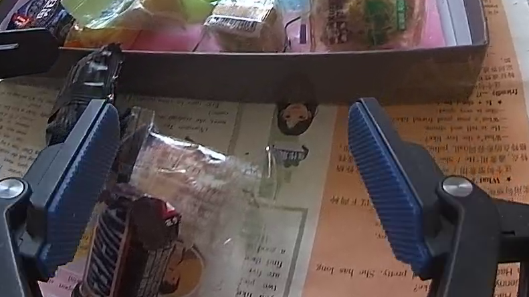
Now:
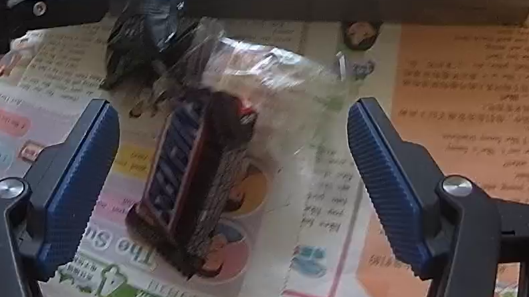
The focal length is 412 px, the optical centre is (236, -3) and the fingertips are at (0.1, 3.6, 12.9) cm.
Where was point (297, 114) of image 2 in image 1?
[224, 210]
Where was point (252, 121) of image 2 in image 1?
[176, 223]
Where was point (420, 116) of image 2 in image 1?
[352, 204]
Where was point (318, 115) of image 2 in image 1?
[244, 212]
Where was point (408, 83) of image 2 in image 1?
[342, 169]
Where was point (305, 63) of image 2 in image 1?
[231, 162]
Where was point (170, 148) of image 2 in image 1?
[101, 245]
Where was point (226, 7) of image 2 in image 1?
[161, 89]
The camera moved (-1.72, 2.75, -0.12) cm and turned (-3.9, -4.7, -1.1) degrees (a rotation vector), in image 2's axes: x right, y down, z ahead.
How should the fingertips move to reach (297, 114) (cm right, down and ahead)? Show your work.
In image 1: (224, 210)
Lens distortion: too large to triangulate
Depth ~ 14.3 cm
Right of the camera ~ 2.2 cm
Down from the camera ~ 4.2 cm
Offset = (right, down, depth) - fingertips = (2.2, 4.2, 14.3) - (0.1, 3.6, 12.9) = (2.1, 0.6, 1.4) cm
Between the fingers? maybe
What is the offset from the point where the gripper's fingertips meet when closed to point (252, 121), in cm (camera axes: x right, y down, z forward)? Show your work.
In image 1: (176, 223)
Lens distortion: too large to triangulate
Depth ~ 13.4 cm
Right of the camera ~ 0.5 cm
Down from the camera ~ 4.2 cm
Offset = (right, down, depth) - fingertips = (0.5, 4.2, 13.4) - (0.1, 3.6, 12.9) = (0.4, 0.6, 0.5) cm
Between the fingers? yes
